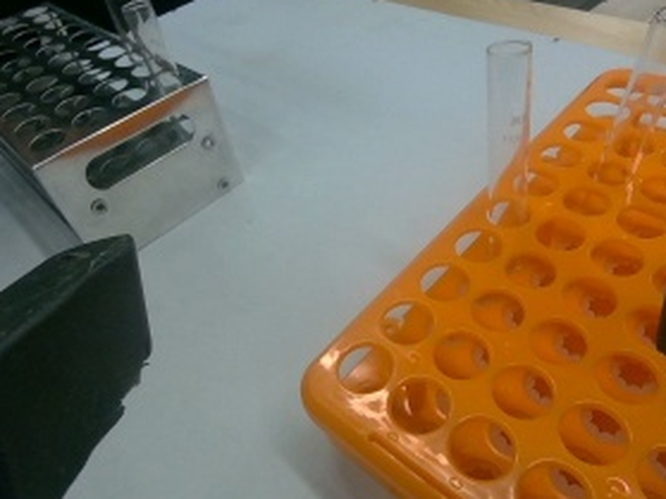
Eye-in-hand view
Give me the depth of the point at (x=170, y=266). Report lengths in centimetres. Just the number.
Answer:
29.7
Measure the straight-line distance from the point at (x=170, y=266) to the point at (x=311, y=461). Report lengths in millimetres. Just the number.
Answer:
145
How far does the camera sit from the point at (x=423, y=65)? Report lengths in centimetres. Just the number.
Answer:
40.9
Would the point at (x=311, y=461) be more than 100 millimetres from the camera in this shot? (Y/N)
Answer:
Y
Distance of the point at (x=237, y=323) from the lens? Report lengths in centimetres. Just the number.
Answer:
25.9
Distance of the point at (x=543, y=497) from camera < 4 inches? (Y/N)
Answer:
N
